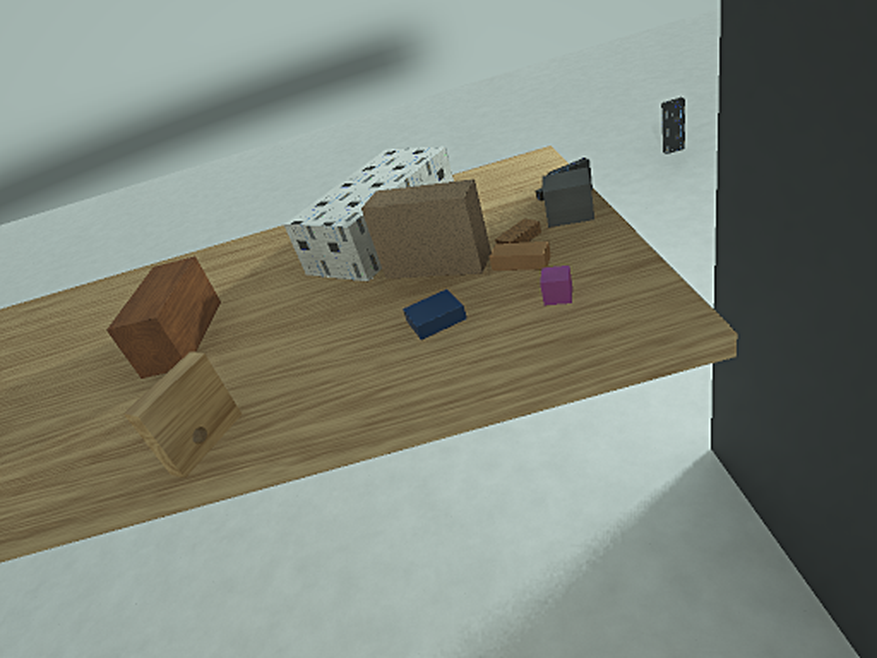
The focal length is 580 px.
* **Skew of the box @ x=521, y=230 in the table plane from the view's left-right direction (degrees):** 43
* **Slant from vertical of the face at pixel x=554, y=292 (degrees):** 0
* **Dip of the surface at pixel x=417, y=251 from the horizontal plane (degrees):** 90
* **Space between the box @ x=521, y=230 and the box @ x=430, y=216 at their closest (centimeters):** 0.8
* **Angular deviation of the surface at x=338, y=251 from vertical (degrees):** 0
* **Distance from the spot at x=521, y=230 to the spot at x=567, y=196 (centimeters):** 6.8
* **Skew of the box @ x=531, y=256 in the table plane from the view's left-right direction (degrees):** 20
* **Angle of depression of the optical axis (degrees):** 34
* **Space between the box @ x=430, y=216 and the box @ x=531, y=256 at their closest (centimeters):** 1.1
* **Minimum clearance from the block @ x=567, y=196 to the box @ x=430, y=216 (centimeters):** 8.1
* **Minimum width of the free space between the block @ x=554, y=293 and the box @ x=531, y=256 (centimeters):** 4.1
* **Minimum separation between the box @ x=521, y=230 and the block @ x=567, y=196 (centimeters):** 1.4
